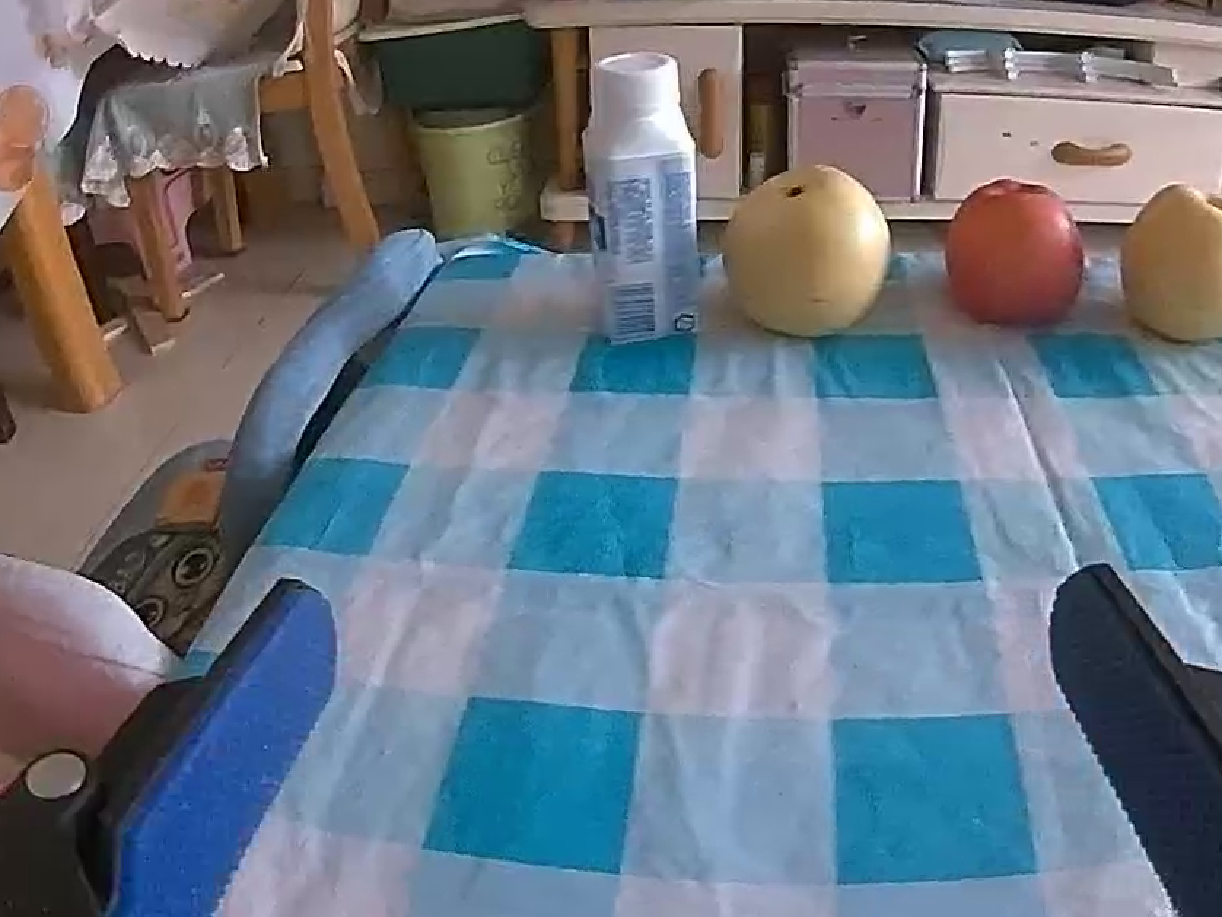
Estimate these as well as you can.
- For my lab report, what is the width of the bottle seen at (x=635, y=140)?
- For the bottle seen at (x=635, y=140), the width is 5 centimetres.
- What is the depth value of the bottle seen at (x=635, y=140)?
- From the look of it, the bottle seen at (x=635, y=140) is 39 centimetres from the camera.
- What's the physical length of the bottle seen at (x=635, y=140)?
- Based on the photo, the length of the bottle seen at (x=635, y=140) is estimated at 14 centimetres.
